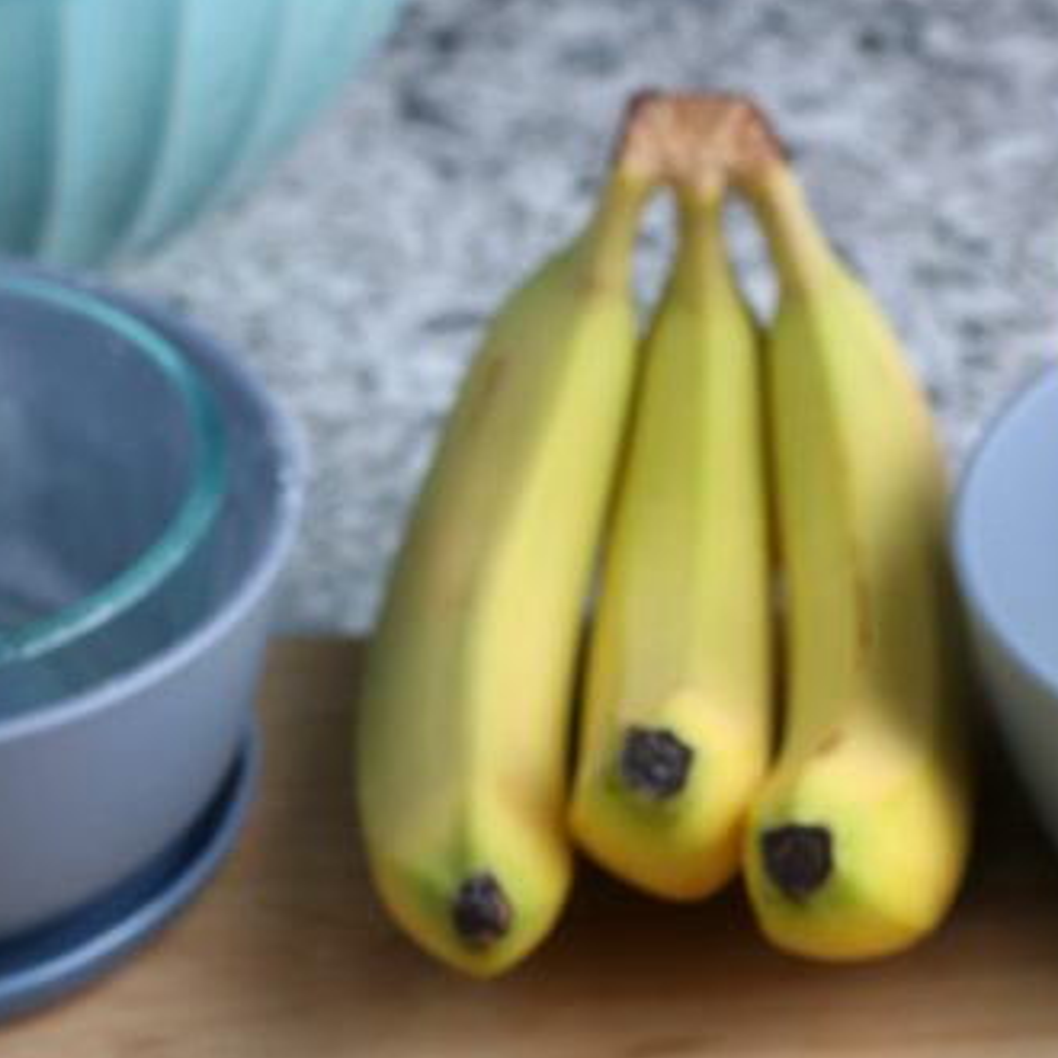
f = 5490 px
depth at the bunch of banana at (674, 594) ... 102.2 cm
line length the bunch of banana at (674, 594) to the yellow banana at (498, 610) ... 3.3 cm
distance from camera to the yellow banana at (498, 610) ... 102.2 cm
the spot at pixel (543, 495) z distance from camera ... 103.7 cm
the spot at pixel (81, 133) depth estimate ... 110.0 cm
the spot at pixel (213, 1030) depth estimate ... 101.6 cm
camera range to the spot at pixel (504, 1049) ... 101.2 cm
